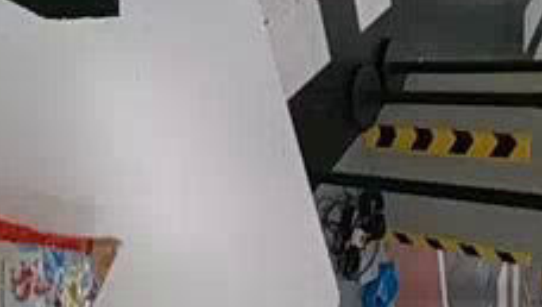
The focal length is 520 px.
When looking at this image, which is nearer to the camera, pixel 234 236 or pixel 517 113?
pixel 234 236

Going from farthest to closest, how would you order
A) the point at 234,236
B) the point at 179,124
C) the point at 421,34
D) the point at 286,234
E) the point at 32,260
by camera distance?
the point at 421,34 > the point at 286,234 > the point at 234,236 > the point at 179,124 > the point at 32,260

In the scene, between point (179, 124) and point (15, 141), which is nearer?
point (15, 141)

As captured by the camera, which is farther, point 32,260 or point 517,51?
point 517,51

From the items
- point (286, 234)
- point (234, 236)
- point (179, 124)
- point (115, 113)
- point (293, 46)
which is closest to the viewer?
point (115, 113)

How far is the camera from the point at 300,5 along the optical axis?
2.041 meters

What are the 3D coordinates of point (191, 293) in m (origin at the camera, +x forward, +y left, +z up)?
(0.537, 0.081, -0.146)

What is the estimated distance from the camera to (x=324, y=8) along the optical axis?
218.8 cm

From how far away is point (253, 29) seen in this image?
58.0 cm

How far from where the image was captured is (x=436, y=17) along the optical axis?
3392 millimetres

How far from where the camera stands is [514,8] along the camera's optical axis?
219.85 inches

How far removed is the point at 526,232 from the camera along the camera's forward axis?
7.749 ft

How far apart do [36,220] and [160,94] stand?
0.503ft

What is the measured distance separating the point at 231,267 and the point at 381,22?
2334mm

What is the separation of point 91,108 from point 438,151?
7.083 feet

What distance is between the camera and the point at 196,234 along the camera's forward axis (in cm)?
53.4

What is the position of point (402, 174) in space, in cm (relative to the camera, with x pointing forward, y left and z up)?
(259.1, -67.7, -11.1)

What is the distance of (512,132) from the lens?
2.348 meters

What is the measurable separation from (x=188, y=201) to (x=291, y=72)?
1.558 meters

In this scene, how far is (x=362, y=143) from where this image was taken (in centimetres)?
260.9

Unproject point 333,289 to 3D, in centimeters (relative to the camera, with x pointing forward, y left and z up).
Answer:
(80.7, -10.1, -21.6)

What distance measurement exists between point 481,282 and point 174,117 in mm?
5525

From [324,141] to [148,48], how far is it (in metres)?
1.858
